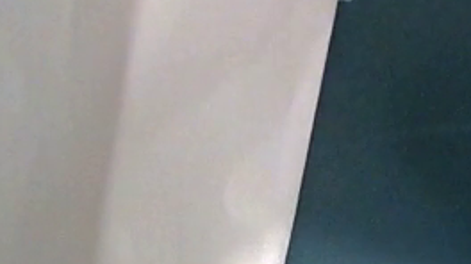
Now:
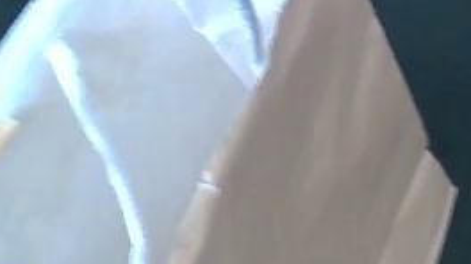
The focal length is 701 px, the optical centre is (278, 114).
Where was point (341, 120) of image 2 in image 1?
out of view
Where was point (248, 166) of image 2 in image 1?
out of view
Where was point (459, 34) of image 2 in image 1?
out of view
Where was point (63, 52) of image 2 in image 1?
out of view
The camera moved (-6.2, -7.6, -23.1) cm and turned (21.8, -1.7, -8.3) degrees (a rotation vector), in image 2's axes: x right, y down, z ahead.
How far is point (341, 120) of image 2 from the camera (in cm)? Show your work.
Match in image 1: out of view, so can't triangulate
Depth by eye ≈ 25.9 cm
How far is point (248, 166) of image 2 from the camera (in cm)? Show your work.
Match in image 1: out of view, so can't triangulate
Depth by eye ≈ 20.0 cm
